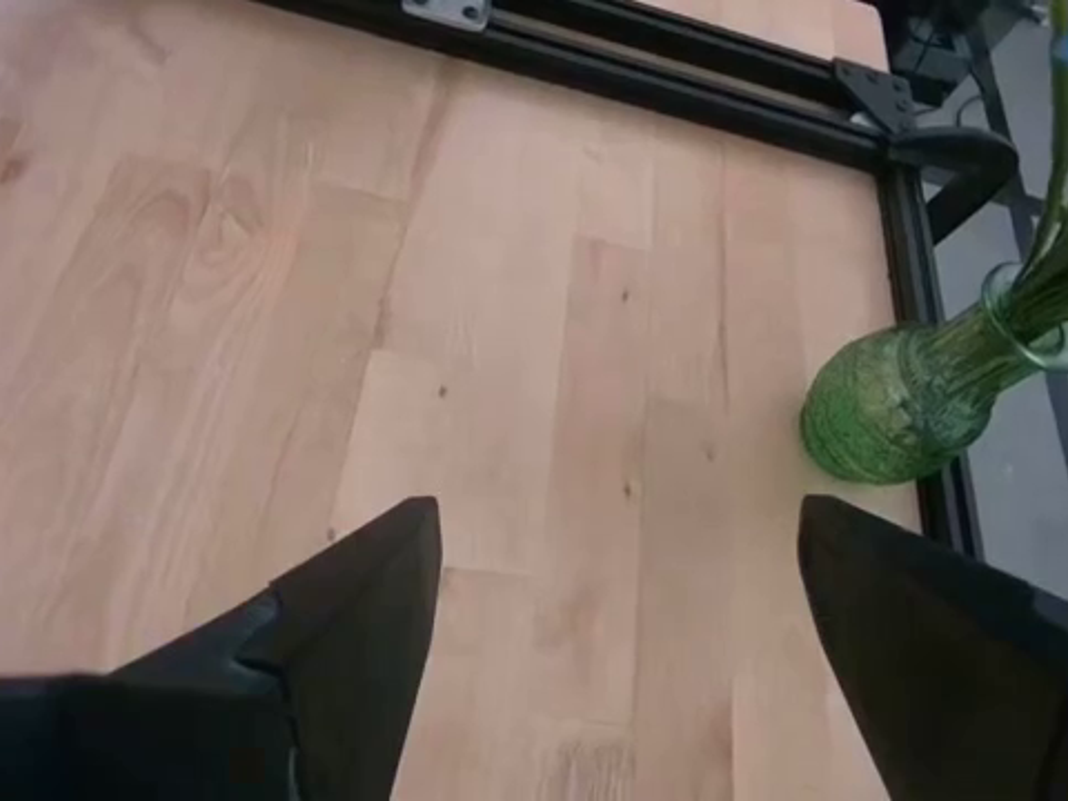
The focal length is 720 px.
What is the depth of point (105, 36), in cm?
38.1
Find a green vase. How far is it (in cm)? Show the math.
Pixel: (908, 388)
Opposite edges: (902, 325), (980, 433)
Size in the image = √((980 - 902)² + (433 - 325)²) = 133 px
Actual size ≈ 6.1 cm
Distance from the camera = focal length · actual size / size in the image = 720 · 6.1 / 133 = 33.0 cm
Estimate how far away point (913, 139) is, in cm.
46.9
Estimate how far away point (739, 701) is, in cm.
32.0
